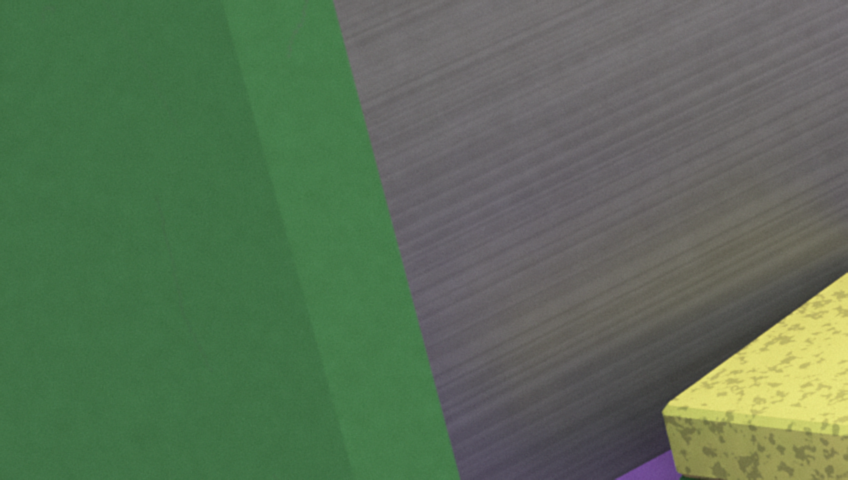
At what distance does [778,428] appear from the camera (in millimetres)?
851

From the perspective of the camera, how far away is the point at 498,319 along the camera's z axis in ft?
2.881

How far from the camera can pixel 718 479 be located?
874 mm

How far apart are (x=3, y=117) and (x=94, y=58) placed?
1.10 inches

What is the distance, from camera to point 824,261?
3.078ft

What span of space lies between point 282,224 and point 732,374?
1.386 ft

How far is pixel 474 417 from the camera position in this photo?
2.882 ft

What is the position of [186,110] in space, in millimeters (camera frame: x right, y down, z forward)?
(-34, -19, 481)

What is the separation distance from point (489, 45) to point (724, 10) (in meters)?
0.077

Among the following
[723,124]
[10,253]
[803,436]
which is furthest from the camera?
[723,124]

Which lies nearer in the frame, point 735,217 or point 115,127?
point 115,127

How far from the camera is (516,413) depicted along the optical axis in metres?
0.886

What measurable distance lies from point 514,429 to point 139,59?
1.363 feet

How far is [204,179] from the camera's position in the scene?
19.07 inches

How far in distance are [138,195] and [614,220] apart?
0.409 meters

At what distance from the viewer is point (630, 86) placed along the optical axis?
0.891 m

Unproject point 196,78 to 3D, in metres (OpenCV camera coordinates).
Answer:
(-0.032, -0.023, 0.476)

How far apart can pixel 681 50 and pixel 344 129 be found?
0.424 m

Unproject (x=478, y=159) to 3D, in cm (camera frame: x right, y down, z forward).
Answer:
(1.4, -2.1, 86.7)

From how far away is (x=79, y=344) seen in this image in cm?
52.3

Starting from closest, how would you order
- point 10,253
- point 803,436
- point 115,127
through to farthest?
point 115,127, point 10,253, point 803,436

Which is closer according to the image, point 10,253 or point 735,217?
point 10,253

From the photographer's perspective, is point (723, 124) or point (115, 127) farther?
point (723, 124)
